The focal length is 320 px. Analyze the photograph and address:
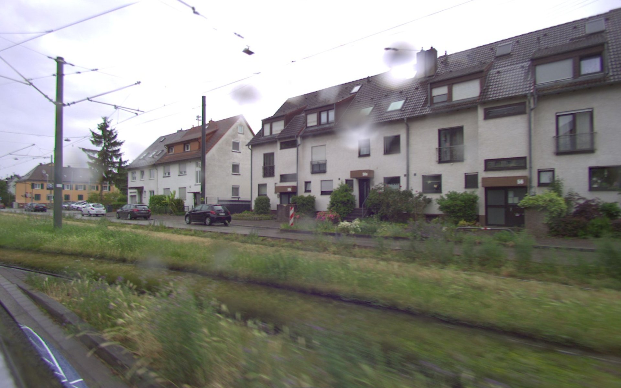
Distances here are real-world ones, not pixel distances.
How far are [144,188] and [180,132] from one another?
10.1m

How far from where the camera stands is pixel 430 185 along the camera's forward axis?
74.0ft

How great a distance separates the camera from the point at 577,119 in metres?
15.9

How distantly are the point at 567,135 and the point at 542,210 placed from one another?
495 cm

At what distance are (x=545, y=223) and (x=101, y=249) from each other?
17004 mm

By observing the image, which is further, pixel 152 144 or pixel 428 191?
pixel 152 144

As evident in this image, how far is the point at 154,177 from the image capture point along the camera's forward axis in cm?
4351

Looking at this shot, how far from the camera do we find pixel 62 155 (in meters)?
13.2

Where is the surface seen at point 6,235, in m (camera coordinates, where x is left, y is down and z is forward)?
(10.63, 1.46, 11.47)

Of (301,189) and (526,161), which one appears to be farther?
(301,189)

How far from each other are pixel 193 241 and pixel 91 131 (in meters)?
51.1

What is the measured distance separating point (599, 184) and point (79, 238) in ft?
71.6

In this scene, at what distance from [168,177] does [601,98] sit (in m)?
40.9

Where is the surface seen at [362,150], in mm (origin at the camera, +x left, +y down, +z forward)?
(-4093, -2978, 23420)

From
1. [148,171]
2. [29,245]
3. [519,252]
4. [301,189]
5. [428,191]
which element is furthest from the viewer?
[148,171]

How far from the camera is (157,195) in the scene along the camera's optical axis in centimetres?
4285

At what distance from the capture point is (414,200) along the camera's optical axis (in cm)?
1973

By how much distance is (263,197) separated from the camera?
1107 inches

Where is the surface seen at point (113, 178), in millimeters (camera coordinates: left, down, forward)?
(30764, -2254, 51632)

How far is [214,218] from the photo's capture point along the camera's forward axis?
21.6m

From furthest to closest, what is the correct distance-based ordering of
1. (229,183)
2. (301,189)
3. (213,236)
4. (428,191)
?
(229,183)
(301,189)
(428,191)
(213,236)

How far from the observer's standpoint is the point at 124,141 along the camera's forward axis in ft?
175

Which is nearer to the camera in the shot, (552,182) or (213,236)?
(213,236)
